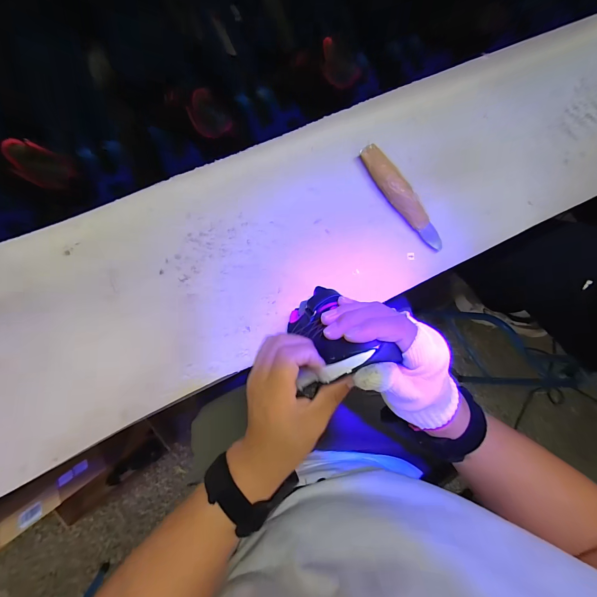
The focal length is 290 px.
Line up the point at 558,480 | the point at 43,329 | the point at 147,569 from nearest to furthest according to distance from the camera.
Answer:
the point at 147,569 → the point at 558,480 → the point at 43,329

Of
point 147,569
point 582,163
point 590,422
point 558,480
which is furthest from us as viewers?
point 590,422

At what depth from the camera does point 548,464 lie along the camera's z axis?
1.008ft

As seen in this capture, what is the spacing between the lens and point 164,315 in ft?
1.182

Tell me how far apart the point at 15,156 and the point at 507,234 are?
646mm

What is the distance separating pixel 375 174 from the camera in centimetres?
38.9

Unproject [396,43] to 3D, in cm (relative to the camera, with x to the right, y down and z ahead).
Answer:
(17.0, -43.9, 50.8)

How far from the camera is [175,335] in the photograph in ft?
1.184

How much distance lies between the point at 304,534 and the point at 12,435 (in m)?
0.337

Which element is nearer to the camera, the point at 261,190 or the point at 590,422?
the point at 261,190

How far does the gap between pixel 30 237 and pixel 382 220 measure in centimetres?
42.5

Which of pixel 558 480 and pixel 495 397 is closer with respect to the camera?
pixel 558 480

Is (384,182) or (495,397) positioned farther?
(495,397)

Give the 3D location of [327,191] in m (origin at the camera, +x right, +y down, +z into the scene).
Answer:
(0.039, -0.145, 0.397)

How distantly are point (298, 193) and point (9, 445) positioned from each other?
1.462 ft

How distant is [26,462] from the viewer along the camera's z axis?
32.2 centimetres

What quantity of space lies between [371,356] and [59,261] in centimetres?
36.4

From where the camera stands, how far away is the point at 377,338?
0.241m

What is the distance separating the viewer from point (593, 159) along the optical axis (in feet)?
1.459

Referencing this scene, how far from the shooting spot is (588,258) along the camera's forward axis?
57.5cm

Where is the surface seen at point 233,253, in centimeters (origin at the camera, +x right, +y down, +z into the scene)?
(-8.2, -5.7, 37.2)

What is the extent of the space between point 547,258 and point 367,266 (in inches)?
21.05

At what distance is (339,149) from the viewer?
40.2 cm
